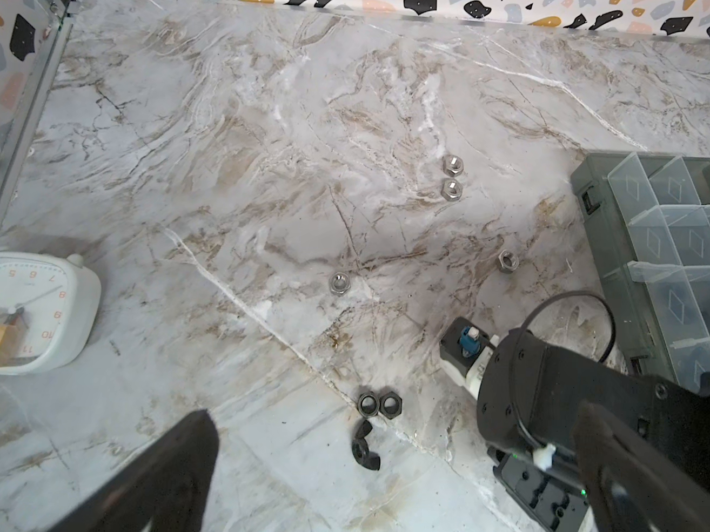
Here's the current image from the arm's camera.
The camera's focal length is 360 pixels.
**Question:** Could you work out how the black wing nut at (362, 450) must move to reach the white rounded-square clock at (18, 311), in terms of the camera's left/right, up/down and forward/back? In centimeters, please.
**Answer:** Left: 29.0 cm, up: 11.9 cm, back: 1.7 cm

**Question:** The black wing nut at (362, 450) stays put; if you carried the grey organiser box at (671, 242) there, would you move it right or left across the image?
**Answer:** Left

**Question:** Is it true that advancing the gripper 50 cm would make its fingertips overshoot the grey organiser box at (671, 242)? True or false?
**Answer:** True

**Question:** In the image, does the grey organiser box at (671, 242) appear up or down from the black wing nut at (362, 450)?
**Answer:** Up

